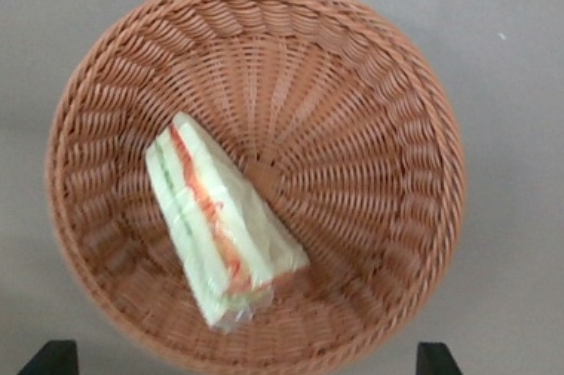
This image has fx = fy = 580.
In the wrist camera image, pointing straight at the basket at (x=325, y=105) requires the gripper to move up.
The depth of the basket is 42.7 centimeters.
